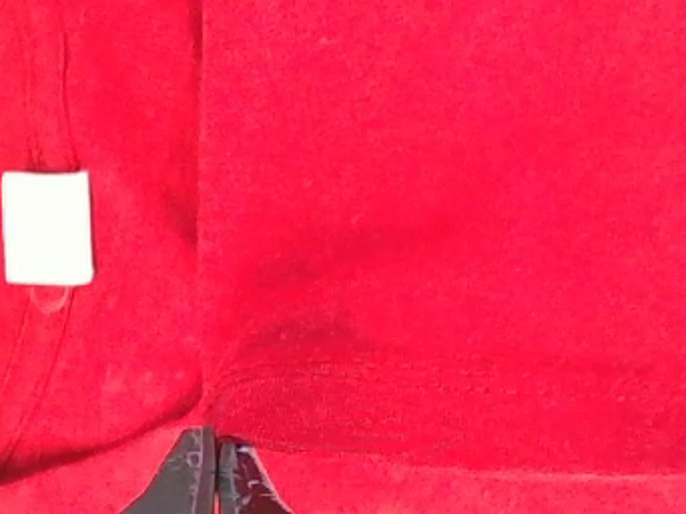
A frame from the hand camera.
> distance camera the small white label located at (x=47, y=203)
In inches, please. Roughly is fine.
Around 7 in.
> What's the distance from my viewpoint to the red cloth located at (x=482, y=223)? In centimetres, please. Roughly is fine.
Around 18 cm.
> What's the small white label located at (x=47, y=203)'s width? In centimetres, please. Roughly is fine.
Around 2 cm.
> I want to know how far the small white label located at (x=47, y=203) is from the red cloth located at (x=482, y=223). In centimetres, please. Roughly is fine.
Around 10 cm.
